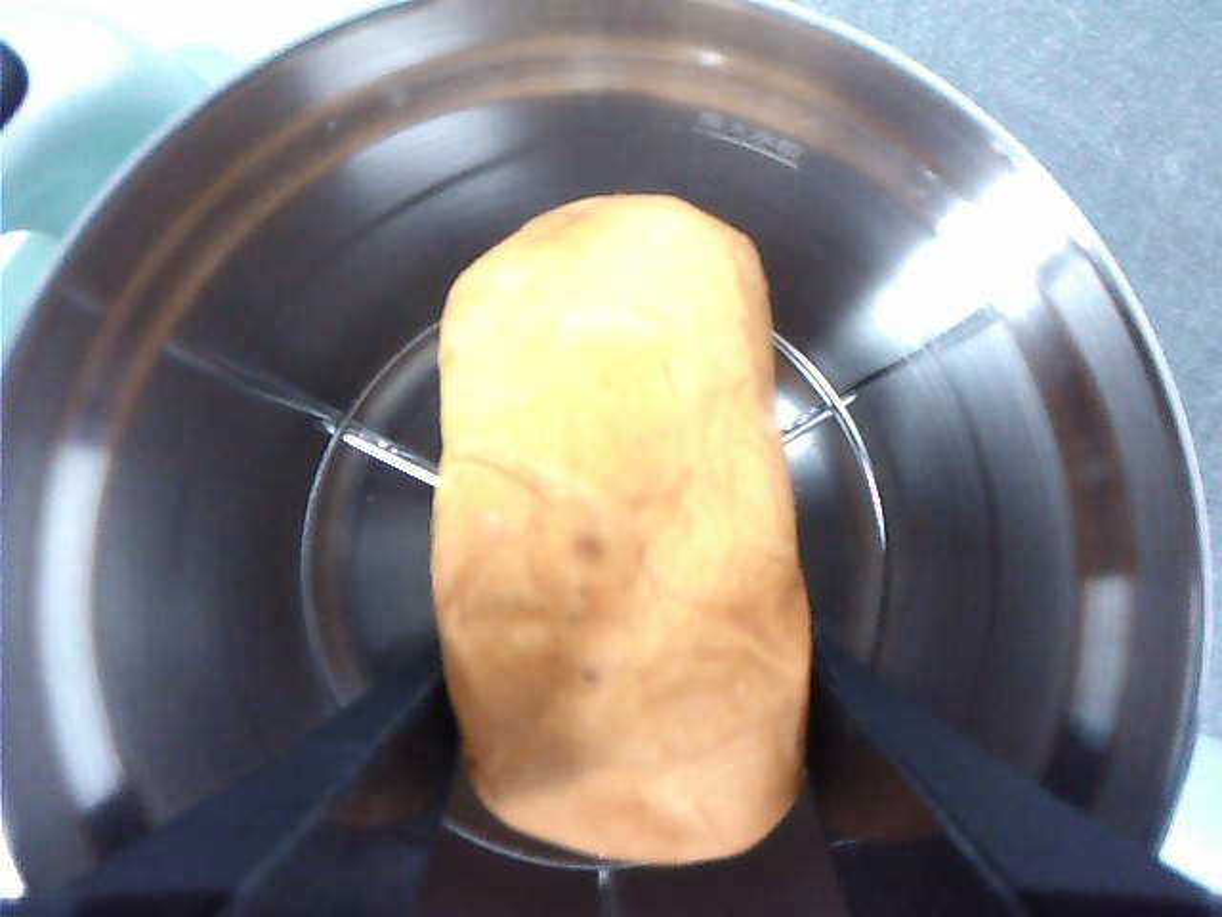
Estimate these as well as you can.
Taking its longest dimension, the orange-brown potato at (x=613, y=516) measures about 8.0 centimetres.
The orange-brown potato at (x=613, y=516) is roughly 4.3 centimetres across.
